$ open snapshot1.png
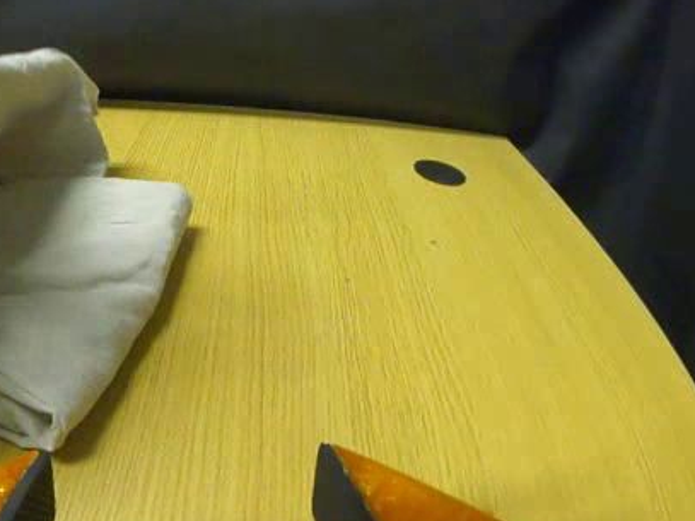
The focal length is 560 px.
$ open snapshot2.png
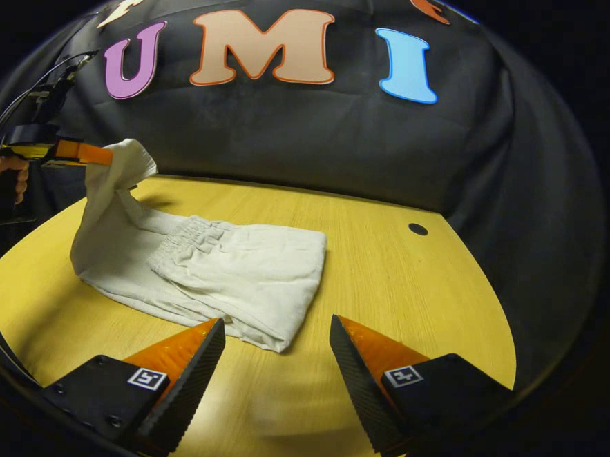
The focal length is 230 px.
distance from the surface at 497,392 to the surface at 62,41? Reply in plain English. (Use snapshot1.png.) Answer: About 23.2 in, straight-line.
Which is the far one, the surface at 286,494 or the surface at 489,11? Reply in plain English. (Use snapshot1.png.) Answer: The surface at 489,11, I'd say.
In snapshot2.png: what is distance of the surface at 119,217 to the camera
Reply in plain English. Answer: Roughly 12.9 in.
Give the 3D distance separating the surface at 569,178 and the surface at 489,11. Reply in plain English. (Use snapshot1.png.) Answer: I'd say 10.0 in.
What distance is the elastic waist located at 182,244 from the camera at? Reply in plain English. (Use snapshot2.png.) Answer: I'd say 11.9 in.
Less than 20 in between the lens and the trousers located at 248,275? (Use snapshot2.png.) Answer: yes
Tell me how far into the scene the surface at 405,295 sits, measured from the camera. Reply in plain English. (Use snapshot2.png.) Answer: Approximately 12.3 in.
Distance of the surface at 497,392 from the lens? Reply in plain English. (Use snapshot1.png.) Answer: Maybe 12.7 in.
